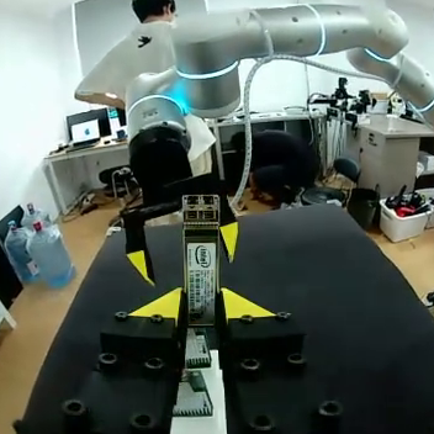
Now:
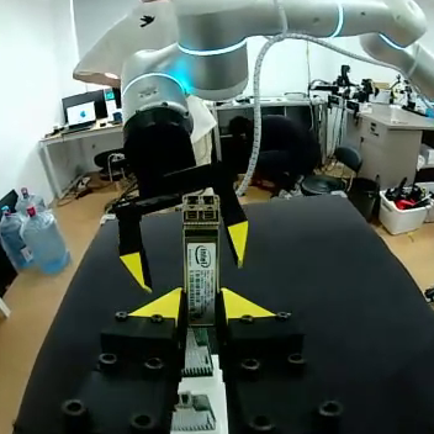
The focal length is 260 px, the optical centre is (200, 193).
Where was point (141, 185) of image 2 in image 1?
[145, 194]
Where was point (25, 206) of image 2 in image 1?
[31, 221]
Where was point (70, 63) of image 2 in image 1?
[73, 80]
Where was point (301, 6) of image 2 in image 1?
[285, 29]
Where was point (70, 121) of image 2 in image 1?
[75, 138]
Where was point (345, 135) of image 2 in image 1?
[345, 146]
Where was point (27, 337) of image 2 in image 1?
[33, 348]
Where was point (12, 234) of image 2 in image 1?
[19, 248]
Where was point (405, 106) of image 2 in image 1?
[402, 115]
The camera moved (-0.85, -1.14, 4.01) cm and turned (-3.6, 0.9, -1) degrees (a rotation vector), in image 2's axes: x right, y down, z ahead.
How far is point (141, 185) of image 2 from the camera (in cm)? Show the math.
Match in image 1: (145, 194)
Lens distortion: small
With the camera's turn undone = (145, 194) rotated by (3.6, -0.9, 1) degrees = (141, 177)
Parallax in y = 177 - 185 = -8 px, too small to triangulate
Depth by eye ~ 27.8 cm
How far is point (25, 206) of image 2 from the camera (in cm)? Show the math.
Match in image 1: (31, 221)
Lens distortion: too large to triangulate
Depth by eye ~ 173.3 cm
